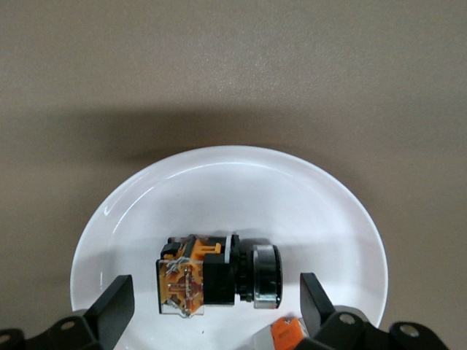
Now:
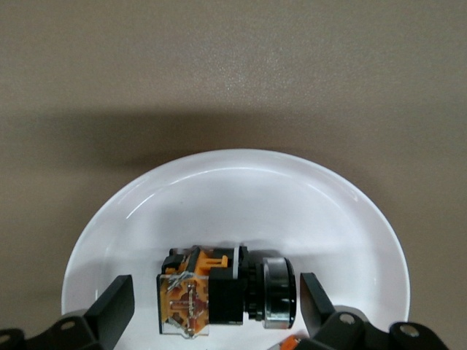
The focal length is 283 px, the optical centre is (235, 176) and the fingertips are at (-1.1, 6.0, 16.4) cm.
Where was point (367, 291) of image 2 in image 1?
[350, 276]
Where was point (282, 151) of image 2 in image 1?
[270, 147]
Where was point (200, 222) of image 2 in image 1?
[195, 212]
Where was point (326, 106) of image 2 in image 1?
[310, 105]
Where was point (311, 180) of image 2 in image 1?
[298, 174]
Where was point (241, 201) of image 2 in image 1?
[234, 193]
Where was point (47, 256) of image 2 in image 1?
[56, 245]
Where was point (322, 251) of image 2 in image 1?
[308, 239]
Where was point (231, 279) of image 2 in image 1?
[223, 263]
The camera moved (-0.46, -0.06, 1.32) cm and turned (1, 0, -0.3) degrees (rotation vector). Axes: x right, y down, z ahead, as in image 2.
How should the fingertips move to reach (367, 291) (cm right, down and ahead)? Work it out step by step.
Same point in image 1: (350, 276)
Lens distortion: small
With the camera's turn undone = (350, 276) rotated by (-1, 0, 0.3) degrees = (350, 282)
Shift in x = 350 − 367 = -17 px
Pixels from centre = 350 − 235 = 115 px
Depth = (focal length × move right − pixels from centre × move ahead) ÷ shift = (283 × (-0.46) − 115 × 1.32) ÷ (-17) = (-130.18 − 151.8) ÷ (-17) = -281.98 ÷ (-17) = 16.6 cm
Right of the camera = (x − centre x) × depth ÷ focal length = (367 − 235) × 16.6 ÷ 283 = 7.7 cm
Down from the camera = (y − centre y) × depth ÷ focal length = (291 − 176) × 16.6 ÷ 283 = 6.7 cm
From the fingertips = (right, down, depth) − fingertips = (7.7, 6.7, 16.6) − (-1.1, 6.0, 16.4) = (8.8, 0.7, 0.2) cm
Between the fingers? no
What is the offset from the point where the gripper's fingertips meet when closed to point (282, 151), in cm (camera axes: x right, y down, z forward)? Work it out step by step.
Same point in image 1: (270, 147)
Lens distortion: small, but there's too little parallax to triangulate reliably
Depth ≈ 15.0 cm
Right of the camera = (x − centre x) × depth ÷ focal length = (282 − 235) × 15.0 ÷ 283 = 2.5 cm
Down from the camera = (y − centre y) × depth ÷ focal length = (151 − 176) × 15.0 ÷ 283 = -1.3 cm
From the fingertips = (right, down, depth) − fingertips = (2.5, -1.3, 15.0) − (-1.1, 6.0, 16.4) = (3.6, -7.3, -1.4) cm
Between the fingers? no
